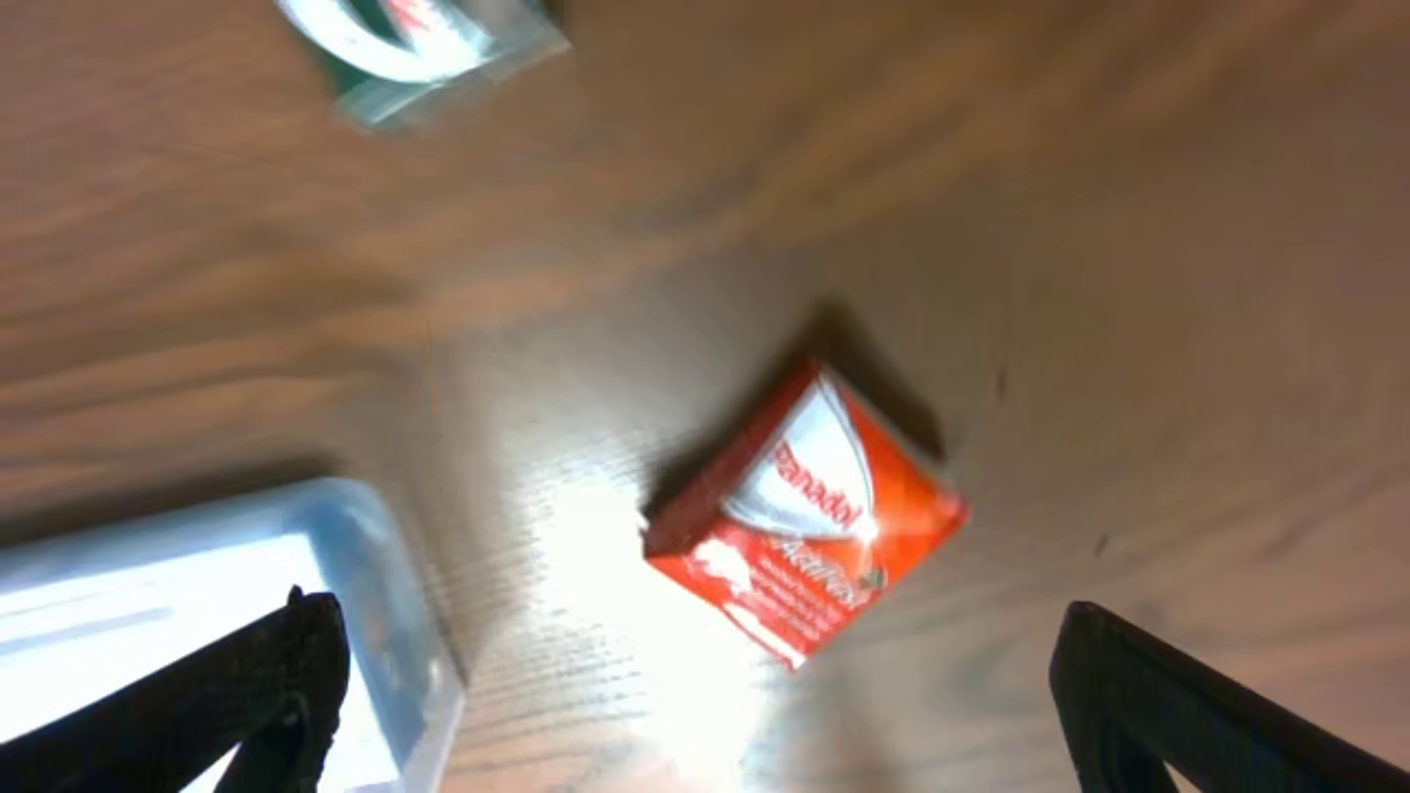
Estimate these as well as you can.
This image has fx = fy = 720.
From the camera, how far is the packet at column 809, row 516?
22.2 centimetres.
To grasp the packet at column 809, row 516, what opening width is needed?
7.8 centimetres.
